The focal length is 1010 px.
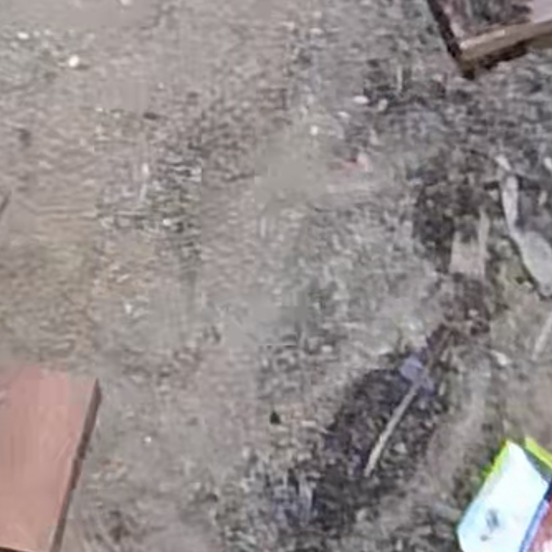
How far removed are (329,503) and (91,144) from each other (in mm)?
200

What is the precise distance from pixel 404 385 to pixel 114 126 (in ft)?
0.604

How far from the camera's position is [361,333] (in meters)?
0.461

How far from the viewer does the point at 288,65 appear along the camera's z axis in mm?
504

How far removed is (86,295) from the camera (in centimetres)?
46.0

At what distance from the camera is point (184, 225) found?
475 mm

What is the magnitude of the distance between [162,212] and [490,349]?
0.536 ft

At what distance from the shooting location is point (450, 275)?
1.541ft

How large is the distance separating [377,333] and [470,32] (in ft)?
0.516

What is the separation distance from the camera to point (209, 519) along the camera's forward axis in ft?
1.415

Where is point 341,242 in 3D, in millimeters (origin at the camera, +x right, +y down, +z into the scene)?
(31, -16, 477)

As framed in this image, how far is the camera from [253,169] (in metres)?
0.486

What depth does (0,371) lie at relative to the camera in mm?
448

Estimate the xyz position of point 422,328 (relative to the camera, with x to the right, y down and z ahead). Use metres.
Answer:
(0.066, 0.023, 0.462)

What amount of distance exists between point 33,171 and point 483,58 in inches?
8.95

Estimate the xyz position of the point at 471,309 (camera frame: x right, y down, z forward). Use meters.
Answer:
(0.089, 0.015, 0.466)

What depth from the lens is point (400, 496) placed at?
0.437 meters

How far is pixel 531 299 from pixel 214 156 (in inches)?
6.44
